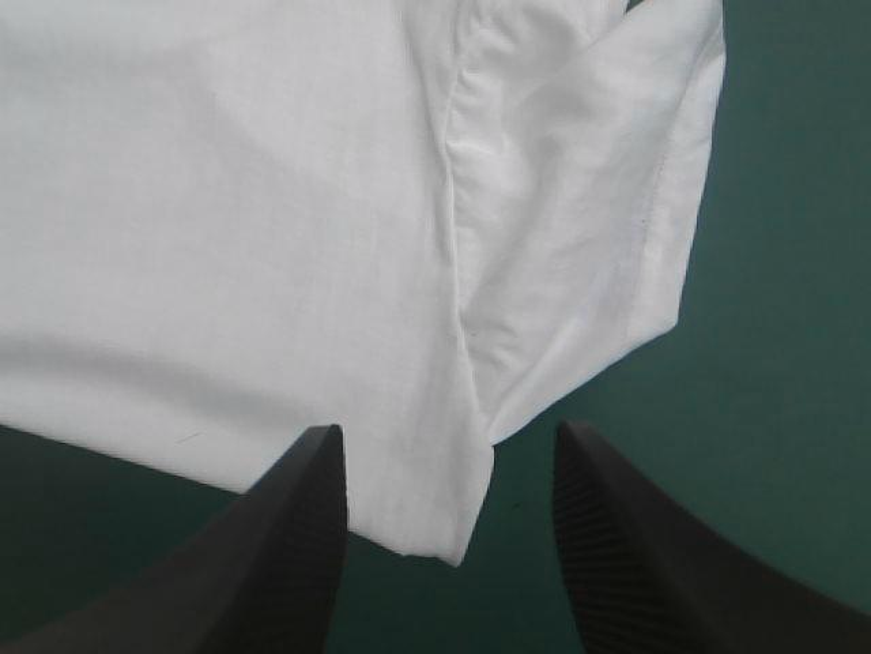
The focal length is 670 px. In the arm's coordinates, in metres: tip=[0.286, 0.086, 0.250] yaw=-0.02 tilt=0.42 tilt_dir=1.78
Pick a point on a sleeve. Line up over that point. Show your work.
Sleeve: at (581, 109)
Going straight down, the gripper lands at: (473, 389)
Offset right in the image: about 0.041 m
Offset up in the image: about 0.111 m
Image right, in the arm's axes = (cos(yaw), sin(yaw)) = (cos(-0.02), sin(-0.02)) = (1.000, -0.020)
Image up, in the arm's axes = (-sin(yaw), cos(yaw)) = (0.020, 1.000)
Move = offset right * image right + offset up * image up = 0.041 * (1.000, -0.020) + 0.111 * (0.020, 1.000) = (0.043, 0.110) m
Goal = tip + move = (0.286, 0.086) + (0.043, 0.110) = (0.329, 0.196) m
Distance to move = sqrt(0.043^2 + 0.110^2) = 0.118 m
Lined up already (within 0.02 m)? 0.118 >= 0.02, so no
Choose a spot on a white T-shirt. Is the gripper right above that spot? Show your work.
White T-shirt: at (388, 218)
Going straight down, the gripper lands at: (473, 389)
Offset right in the image: about -0.038 m
Offset up in the image: about 0.072 m
Image right, in the arm's axes = (cos(yaw), sin(yaw)) = (cos(-0.02), sin(-0.02)) = (1.000, -0.020)
Image up, in the arm's axes = (-sin(yaw), cos(yaw)) = (0.020, 1.000)
Move = offset right * image right + offset up * image up = -0.038 * (1.000, -0.020) + 0.072 * (0.020, 1.000) = (-0.037, 0.073) m
Goal = tip + move = (0.286, 0.086) + (-0.037, 0.073) = (0.249, 0.159) m
Distance to move = sqrt((-0.037)^2 + 0.073^2) = 0.082 m
Lined up (within 0.02 m)? 0.082 >= 0.02, so no
